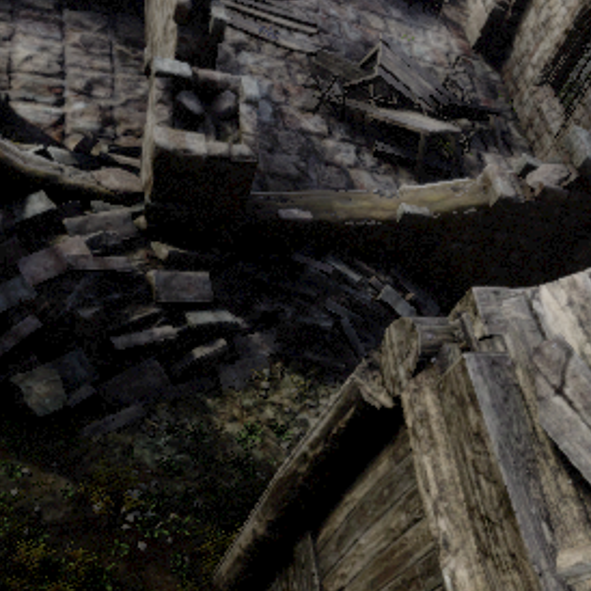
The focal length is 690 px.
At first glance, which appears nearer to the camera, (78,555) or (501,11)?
(78,555)

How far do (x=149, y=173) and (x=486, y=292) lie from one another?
294 inches

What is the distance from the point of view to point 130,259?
10.6 m

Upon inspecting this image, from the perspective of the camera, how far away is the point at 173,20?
11.7m

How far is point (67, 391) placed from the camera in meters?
9.73

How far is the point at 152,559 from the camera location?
27.6 ft

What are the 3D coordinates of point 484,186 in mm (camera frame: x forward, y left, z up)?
(12731, -3482, 1952)

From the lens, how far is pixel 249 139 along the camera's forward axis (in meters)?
10.8

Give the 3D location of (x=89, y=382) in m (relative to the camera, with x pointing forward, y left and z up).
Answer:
(9.83, 2.61, -1.24)

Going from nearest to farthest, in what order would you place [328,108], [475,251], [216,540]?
[216,540] < [475,251] < [328,108]

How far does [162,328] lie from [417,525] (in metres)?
6.57

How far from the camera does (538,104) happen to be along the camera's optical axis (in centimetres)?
1861

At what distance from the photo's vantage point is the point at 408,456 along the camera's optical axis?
184 inches

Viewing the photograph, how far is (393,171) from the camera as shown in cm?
1605

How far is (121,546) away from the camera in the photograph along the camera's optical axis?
842 centimetres

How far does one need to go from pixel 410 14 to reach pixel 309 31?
4.39 metres

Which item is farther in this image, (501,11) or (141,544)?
(501,11)

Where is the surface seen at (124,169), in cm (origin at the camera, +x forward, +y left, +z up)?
(1260, 261, 189)

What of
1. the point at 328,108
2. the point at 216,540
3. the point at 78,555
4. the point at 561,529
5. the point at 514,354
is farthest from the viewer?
the point at 328,108

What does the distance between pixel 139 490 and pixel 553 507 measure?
6611mm

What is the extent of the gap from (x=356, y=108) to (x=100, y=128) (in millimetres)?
5435

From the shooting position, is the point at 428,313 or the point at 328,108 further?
the point at 328,108

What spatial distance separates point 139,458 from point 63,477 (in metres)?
0.91
